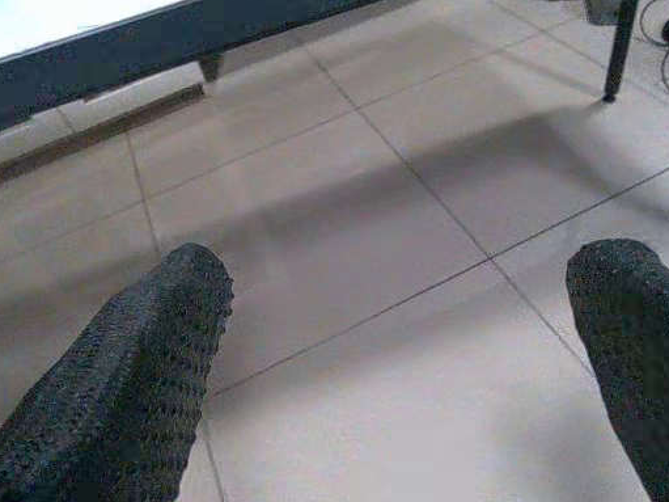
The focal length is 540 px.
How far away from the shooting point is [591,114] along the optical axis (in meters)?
1.077

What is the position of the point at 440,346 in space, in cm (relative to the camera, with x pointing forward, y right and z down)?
(85.5, 16.9, 15.3)

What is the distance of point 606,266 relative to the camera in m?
0.084

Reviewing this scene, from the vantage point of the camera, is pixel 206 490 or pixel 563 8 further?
pixel 563 8

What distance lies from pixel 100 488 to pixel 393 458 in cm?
76.9

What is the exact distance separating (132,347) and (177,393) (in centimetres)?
1.4

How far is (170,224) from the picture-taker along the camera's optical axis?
1.127 metres

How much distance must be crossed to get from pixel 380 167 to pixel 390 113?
0.161 m

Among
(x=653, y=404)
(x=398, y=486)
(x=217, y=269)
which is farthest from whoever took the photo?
(x=398, y=486)

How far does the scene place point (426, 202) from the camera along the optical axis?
3.384ft

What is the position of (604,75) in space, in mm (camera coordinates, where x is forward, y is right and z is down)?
(1132, 590, -384)

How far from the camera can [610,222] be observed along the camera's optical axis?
3.020 feet

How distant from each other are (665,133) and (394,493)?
2.756 feet

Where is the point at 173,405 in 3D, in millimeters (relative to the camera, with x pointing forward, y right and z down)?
(78, -23, 22)

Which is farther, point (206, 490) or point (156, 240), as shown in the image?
point (156, 240)

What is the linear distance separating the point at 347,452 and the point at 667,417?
2.519 feet

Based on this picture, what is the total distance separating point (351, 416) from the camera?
0.821 m

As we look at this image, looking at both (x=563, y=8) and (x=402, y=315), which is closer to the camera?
(x=402, y=315)

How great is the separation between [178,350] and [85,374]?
0.055ft

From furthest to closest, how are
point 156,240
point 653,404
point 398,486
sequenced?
point 156,240 → point 398,486 → point 653,404

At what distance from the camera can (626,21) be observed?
2.956ft

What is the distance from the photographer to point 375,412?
0.816m

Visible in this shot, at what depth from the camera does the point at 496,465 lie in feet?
2.416
